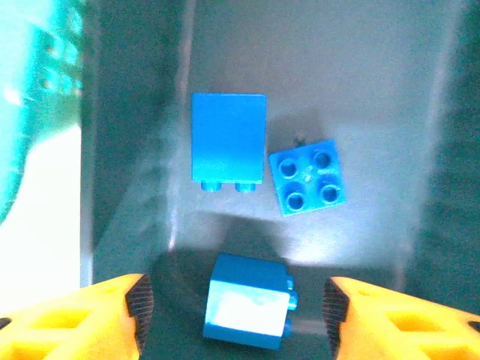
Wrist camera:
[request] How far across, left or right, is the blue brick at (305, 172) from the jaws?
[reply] 0.032 meters to the right.
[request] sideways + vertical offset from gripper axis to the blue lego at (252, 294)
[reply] 0.007 meters to the right, then 0.037 meters down.
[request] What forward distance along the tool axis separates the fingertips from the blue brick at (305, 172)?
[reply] About 0.060 meters.
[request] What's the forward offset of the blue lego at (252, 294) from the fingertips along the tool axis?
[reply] About 0.033 meters.
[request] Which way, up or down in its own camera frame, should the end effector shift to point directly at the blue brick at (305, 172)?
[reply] Up.
